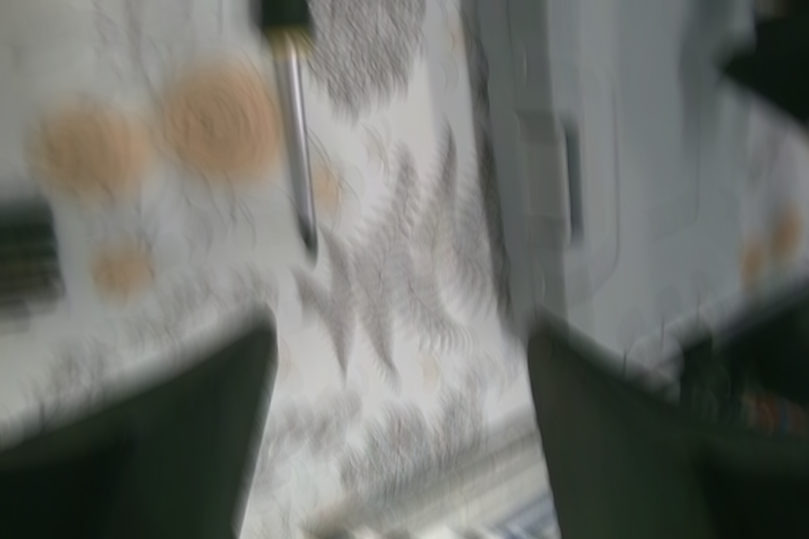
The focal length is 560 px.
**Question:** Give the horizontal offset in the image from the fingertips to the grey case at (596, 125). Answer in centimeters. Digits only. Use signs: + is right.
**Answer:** +7.0

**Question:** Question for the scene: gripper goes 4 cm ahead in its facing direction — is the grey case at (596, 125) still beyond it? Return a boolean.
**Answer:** true

